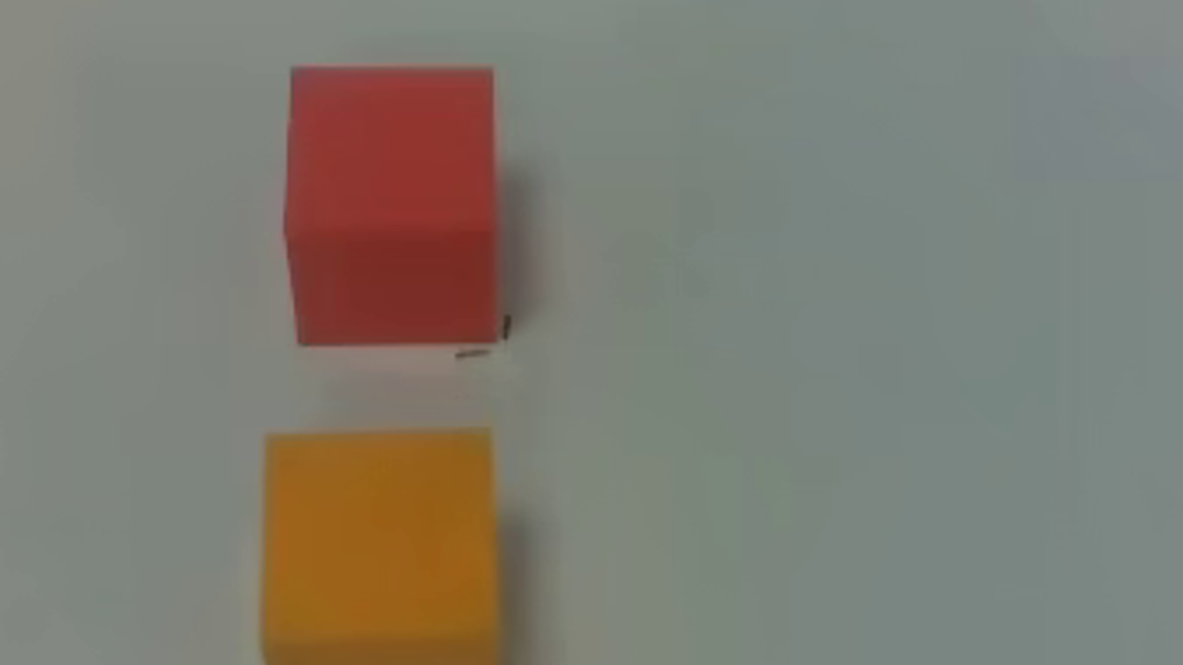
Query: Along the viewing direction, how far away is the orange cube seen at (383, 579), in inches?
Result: about 14.3 inches
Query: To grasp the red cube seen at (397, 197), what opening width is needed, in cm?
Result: about 4.1 centimeters
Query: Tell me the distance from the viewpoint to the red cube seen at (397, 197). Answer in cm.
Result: about 41.2 centimeters
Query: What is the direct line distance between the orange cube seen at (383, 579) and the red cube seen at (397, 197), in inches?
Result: about 3.3 inches
